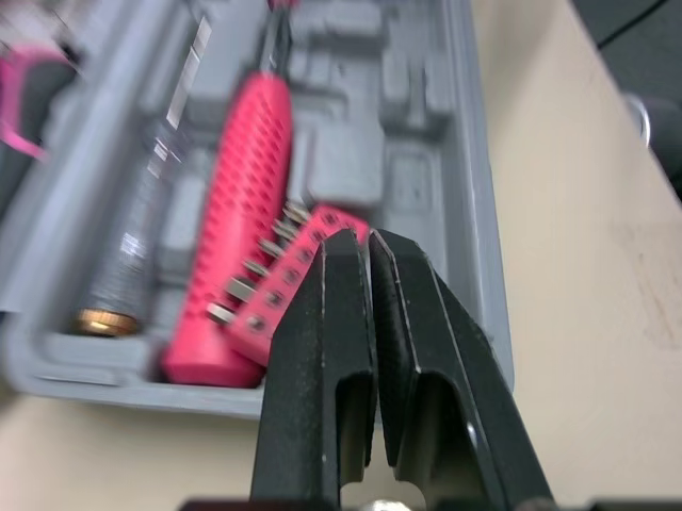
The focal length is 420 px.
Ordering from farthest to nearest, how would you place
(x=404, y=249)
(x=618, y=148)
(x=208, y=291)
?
(x=618, y=148) → (x=208, y=291) → (x=404, y=249)

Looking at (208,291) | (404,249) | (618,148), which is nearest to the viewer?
(404,249)

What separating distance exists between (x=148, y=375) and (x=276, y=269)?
38 millimetres

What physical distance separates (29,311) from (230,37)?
4.63 inches

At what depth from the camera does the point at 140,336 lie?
4.18 inches

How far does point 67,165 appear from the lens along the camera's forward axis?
12.4 centimetres

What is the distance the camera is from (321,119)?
5.75 inches

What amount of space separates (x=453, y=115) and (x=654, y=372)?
9.6 centimetres

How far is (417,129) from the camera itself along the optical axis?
144 mm

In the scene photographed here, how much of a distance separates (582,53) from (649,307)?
0.374 ft

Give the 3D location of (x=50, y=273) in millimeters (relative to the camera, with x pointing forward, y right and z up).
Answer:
(106, -76, -5)

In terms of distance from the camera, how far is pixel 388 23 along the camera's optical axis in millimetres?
170

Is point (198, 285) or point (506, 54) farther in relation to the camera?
point (506, 54)

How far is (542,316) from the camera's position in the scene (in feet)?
0.394

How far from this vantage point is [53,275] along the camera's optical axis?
107 mm

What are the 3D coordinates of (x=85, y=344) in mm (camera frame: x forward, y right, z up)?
(97, -61, -21)

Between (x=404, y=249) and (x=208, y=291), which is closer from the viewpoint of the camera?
(x=404, y=249)

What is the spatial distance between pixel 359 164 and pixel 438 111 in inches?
1.51

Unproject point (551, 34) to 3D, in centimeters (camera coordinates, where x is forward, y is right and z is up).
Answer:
(17.9, 9.2, 9.7)

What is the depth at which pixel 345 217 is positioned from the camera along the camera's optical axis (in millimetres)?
117

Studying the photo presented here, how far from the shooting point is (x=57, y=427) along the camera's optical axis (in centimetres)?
10.7

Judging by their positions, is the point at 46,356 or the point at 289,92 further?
the point at 289,92

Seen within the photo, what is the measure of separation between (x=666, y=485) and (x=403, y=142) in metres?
0.120
